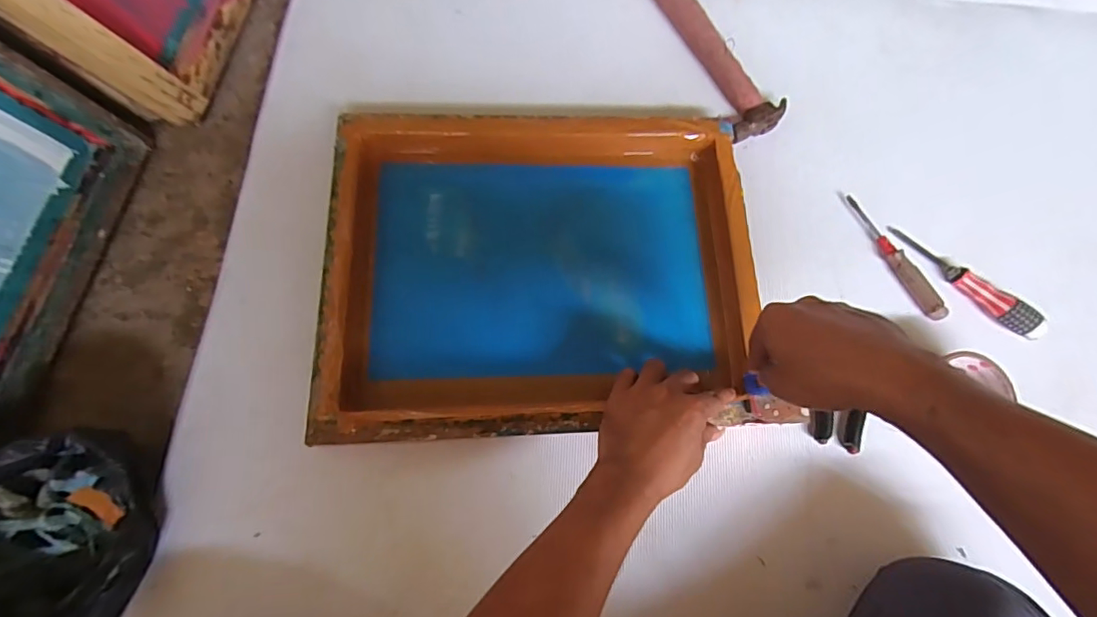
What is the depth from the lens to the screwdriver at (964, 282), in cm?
58.9
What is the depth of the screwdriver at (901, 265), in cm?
59.5
